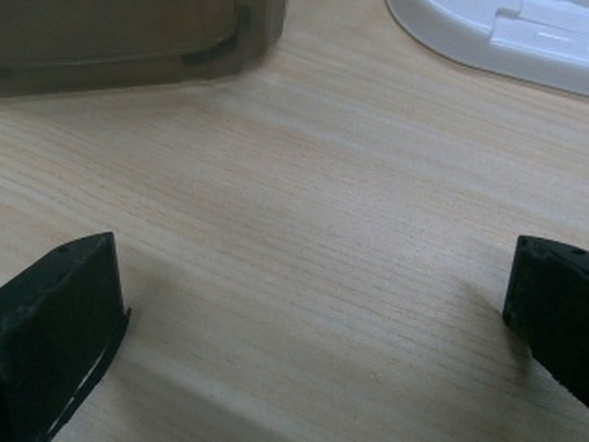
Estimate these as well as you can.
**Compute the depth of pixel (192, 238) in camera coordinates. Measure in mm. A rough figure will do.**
Maybe 107 mm.

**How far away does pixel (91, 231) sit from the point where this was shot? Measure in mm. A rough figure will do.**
The camera is 107 mm from pixel (91, 231).

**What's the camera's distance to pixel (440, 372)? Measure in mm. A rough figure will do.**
93 mm from the camera.

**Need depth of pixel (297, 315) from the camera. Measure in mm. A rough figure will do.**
98 mm.

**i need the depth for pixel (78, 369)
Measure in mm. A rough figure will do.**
Maybe 67 mm.

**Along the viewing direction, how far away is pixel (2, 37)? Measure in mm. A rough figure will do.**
The depth is 138 mm.

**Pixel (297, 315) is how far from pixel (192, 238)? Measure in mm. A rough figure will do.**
About 35 mm apart.

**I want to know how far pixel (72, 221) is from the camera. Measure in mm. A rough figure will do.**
Somewhere near 108 mm.

